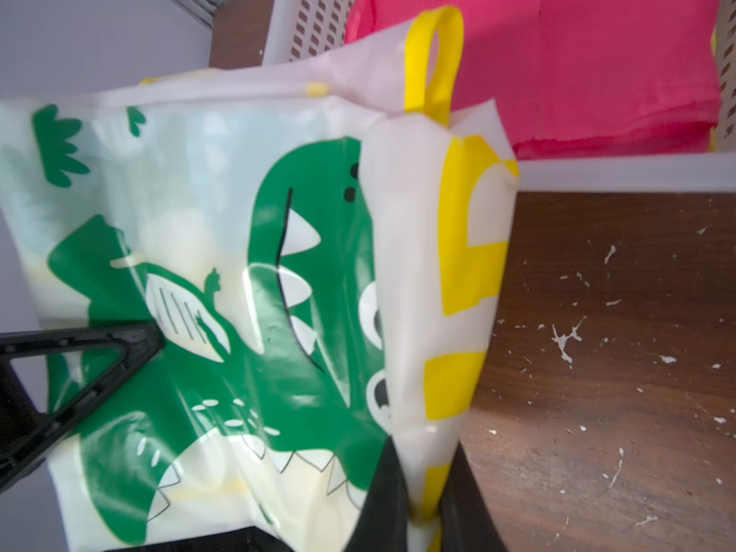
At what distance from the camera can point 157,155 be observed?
13.4 centimetres

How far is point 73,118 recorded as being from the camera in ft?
0.46

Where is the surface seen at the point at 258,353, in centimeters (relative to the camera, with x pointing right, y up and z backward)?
(-4.6, -3.2, -14.0)

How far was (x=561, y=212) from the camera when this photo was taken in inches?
8.66

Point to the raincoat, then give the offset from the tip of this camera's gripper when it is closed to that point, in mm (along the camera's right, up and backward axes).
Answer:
[239,286], offset (-68, 47, -41)

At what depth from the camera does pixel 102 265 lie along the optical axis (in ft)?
0.54

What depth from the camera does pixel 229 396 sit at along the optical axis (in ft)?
0.54

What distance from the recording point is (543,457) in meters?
0.21

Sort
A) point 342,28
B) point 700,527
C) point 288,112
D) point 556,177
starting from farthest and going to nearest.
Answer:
point 342,28 → point 700,527 → point 556,177 → point 288,112

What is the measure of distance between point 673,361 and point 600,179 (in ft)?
0.45

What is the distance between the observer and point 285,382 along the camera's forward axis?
0.451ft

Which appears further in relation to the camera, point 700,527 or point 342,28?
point 342,28

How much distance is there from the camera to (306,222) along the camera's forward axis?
10.4 centimetres

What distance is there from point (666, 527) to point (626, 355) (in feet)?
0.31

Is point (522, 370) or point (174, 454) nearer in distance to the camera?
point (174, 454)

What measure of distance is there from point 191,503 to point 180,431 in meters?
0.04

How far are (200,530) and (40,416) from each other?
9.0 cm

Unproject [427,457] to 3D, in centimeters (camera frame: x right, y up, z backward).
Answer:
(1.3, -3.6, -6.5)
